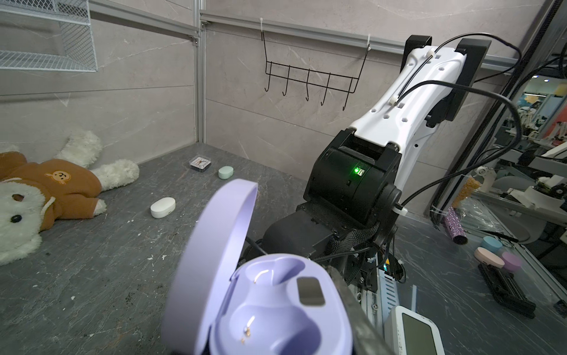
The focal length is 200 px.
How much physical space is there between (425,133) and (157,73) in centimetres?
81.2

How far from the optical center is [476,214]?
77.6cm

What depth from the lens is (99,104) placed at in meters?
0.56

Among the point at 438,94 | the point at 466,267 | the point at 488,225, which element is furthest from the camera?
the point at 488,225

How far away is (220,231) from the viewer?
0.208ft

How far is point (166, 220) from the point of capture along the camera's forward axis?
49.7cm

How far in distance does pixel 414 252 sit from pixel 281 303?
2.113 ft

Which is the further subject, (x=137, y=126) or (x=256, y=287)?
(x=137, y=126)

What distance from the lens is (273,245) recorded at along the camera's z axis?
0.515ft

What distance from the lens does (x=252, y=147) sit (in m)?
0.91

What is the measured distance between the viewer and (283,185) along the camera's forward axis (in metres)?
0.73

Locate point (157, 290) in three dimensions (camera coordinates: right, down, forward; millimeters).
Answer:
(-227, 208, 357)

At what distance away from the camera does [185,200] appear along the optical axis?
57.4 cm

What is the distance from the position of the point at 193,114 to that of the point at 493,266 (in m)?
1.15

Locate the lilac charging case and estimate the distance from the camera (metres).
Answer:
(276, 307), 0.065 metres

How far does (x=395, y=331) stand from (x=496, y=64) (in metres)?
0.66

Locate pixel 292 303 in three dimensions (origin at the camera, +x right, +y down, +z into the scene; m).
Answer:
(0.003, 0.041, 0.063)

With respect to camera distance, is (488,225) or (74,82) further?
(488,225)
